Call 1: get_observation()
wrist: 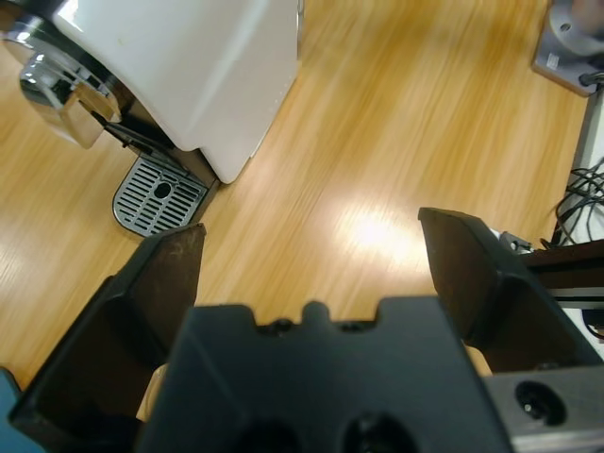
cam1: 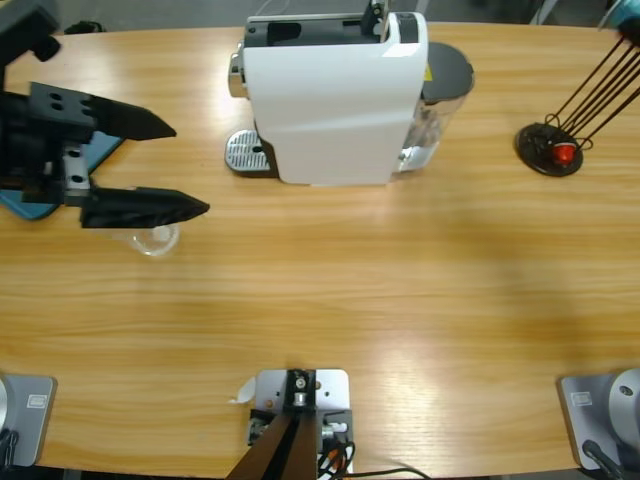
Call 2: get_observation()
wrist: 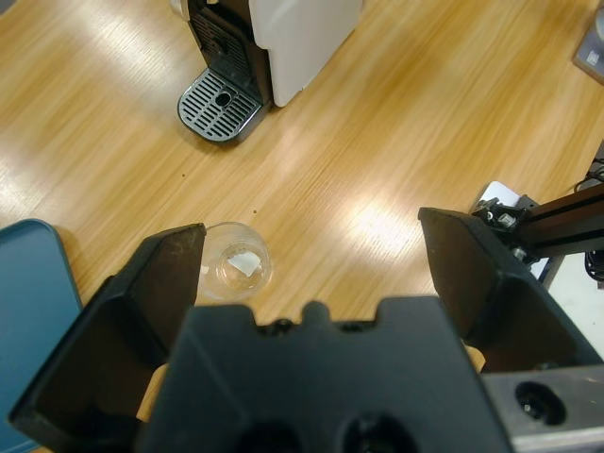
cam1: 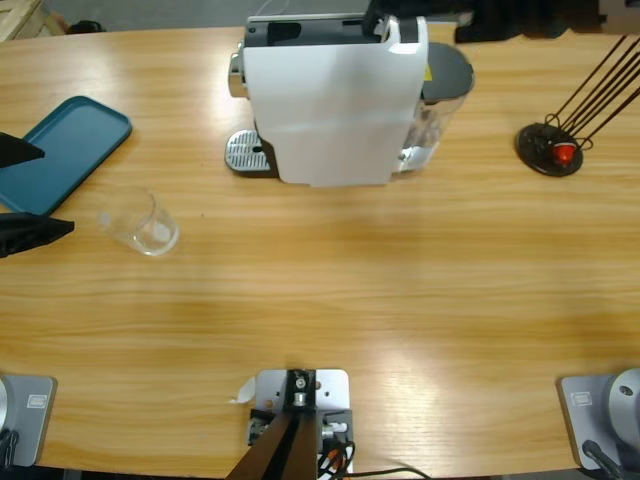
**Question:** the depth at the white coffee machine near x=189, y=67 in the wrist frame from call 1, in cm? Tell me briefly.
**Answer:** Looks like 17.8 centimetres.

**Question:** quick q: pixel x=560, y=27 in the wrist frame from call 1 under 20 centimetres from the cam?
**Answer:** no

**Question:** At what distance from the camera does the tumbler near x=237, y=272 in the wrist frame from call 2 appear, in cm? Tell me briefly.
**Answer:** It's about 33.1 centimetres away.

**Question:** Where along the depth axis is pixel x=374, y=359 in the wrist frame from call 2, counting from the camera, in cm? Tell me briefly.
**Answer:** Depth: 4.7 centimetres.

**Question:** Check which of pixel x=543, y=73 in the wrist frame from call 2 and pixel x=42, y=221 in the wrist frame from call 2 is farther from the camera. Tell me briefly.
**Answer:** Pixel x=543, y=73 in the wrist frame from call 2.

